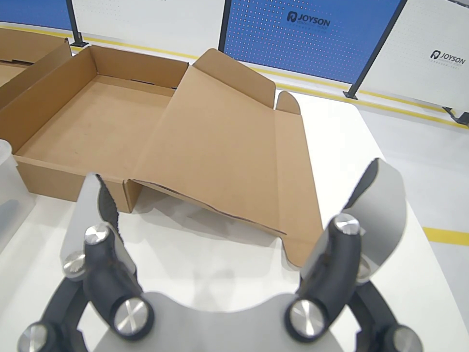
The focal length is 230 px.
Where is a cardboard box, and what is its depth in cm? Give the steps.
Pixel: (211, 144)
Endpoints: (21, 92), (311, 173)
Size in the image = sqrt((311 - 21)**2 + (173 - 92)**2) = 301 px
Real size ~ 48.2 cm
Depth = focal length * real size / size in the image = 230 * 48.2 / 301 = 36.8 cm
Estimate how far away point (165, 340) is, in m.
0.054
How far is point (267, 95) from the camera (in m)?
0.504
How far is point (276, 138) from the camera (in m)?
0.448
